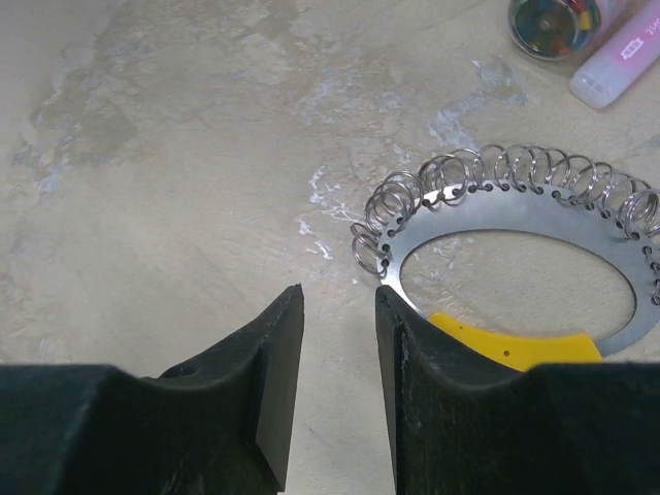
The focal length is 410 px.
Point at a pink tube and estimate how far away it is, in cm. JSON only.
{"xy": [619, 62], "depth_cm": 19.9}
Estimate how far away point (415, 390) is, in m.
0.067
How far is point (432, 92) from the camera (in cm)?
22.6
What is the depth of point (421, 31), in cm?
23.6
